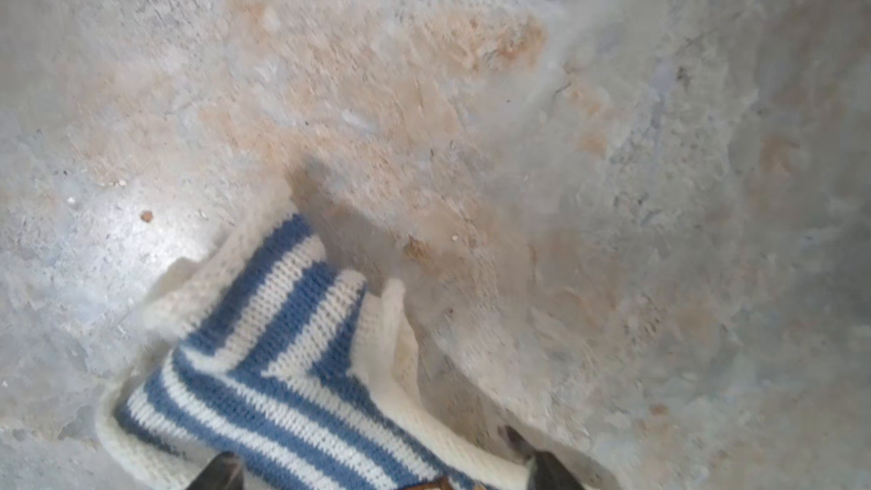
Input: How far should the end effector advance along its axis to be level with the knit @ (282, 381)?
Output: 2.6 centimeters
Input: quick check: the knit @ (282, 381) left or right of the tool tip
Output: left
